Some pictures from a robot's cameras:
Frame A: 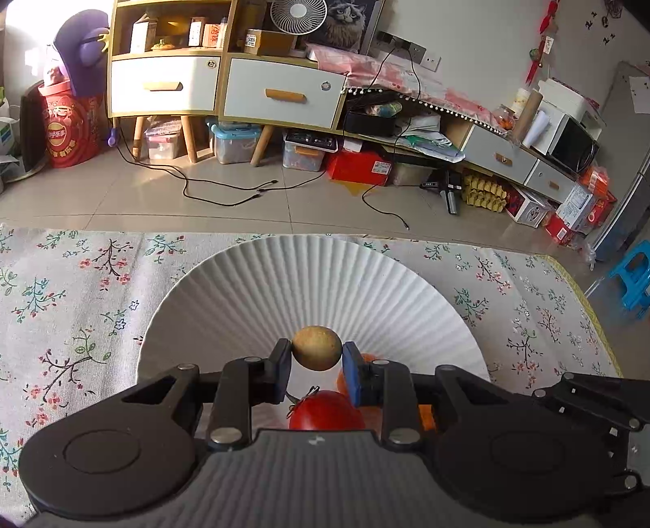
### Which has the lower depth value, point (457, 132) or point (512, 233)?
point (457, 132)

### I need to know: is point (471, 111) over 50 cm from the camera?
Yes

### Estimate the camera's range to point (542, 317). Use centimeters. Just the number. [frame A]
29.5

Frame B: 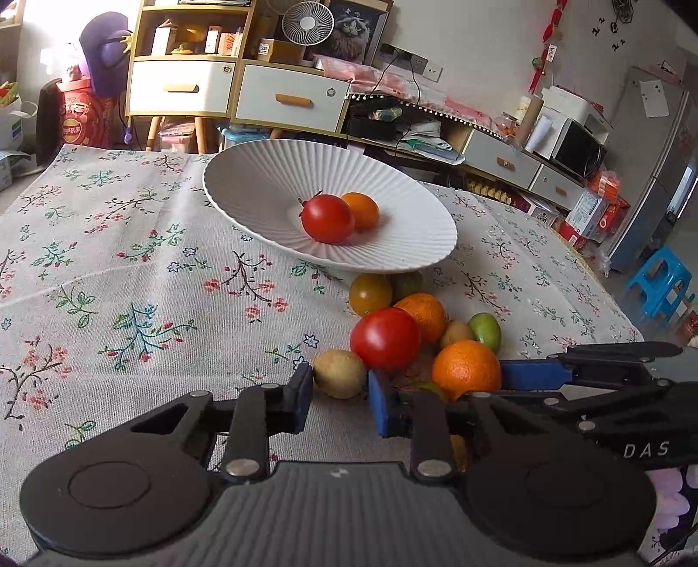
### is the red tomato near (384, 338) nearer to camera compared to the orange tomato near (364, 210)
Yes

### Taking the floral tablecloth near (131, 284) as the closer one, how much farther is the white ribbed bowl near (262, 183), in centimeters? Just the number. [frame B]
9.2

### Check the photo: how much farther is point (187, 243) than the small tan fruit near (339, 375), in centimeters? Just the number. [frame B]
6.8

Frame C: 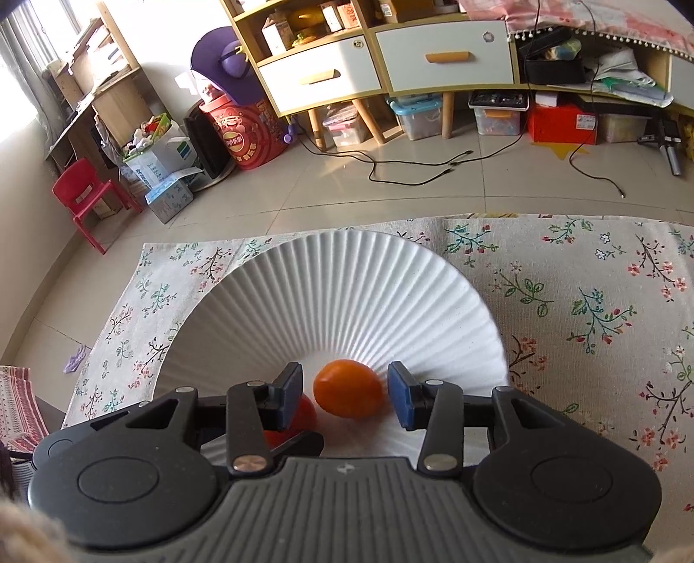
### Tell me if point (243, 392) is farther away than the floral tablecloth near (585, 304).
No

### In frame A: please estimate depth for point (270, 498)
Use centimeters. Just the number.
4.3

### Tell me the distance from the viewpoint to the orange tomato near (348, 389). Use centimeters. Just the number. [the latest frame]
15.6

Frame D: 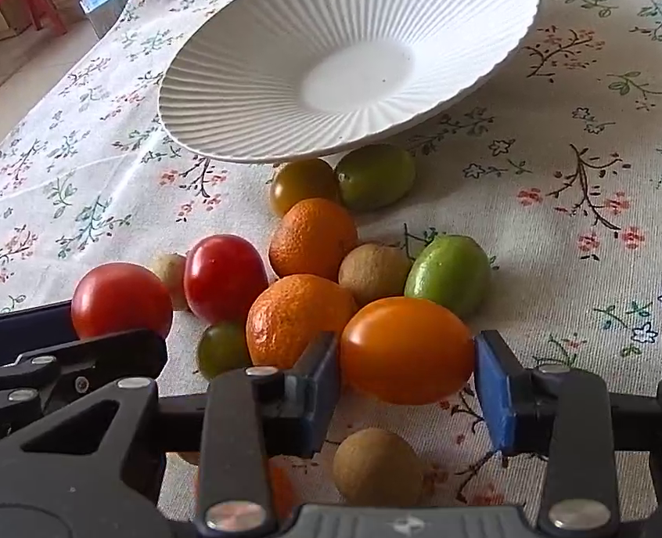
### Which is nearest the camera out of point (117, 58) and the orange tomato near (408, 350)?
orange tomato near (408, 350)

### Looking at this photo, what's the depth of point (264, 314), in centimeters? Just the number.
18.9

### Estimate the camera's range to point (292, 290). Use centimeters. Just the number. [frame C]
21.4

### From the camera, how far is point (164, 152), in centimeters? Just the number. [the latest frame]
33.3

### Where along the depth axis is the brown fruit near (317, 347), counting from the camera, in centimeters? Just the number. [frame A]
14.1

